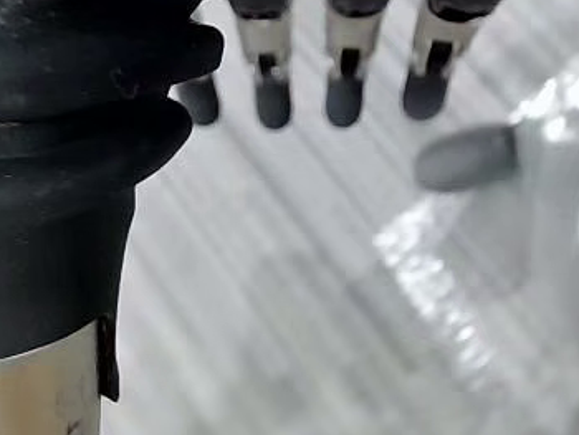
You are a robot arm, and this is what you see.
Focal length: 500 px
The spot at [38, 293] has a depth from the camera of 6.5cm.
The spot at [83, 95] has a depth from the camera of 5.5cm.
The spot at [116, 172] has a depth from the camera of 6.3cm.
The spot at [437, 83] has a depth from the camera of 15.8cm.
The spot at [378, 278] has a depth from the camera of 58.5cm.
